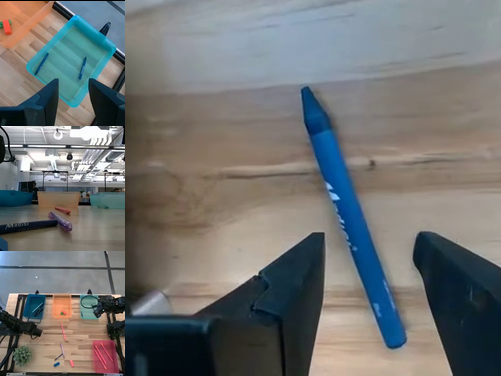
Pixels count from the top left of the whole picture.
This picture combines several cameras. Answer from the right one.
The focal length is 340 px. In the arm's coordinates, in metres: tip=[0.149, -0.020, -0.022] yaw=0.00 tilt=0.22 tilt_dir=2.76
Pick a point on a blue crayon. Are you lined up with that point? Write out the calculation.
Blue crayon: pixel (346, 214)
Where the gripper would land: (381, 249)
Gap right in the image ≈ -0.011 m
Gap up in the image ≈ 0.012 m
Image right, in the arm's axes = (cos(yaw), sin(yaw)) = (cos(0.00), sin(0.00)) = (1.000, 0.000)
Image up, in the arm's axes = (-sin(yaw), cos(yaw)) = (0.000, 1.000)
Move = gap right × image right + gap up × image up = -0.011 × (1.000, 0.000) + 0.012 × (0.000, 1.000) = (-0.011, 0.012) m
Goal = tip + move = (0.149, -0.020) + (-0.011, 0.012) = (0.138, -0.008) m
Distance to move = √((-0.011)² + 0.012²) = 0.016 m
Lined up (within 0.02 m)? 0.016 < 0.02, so yes
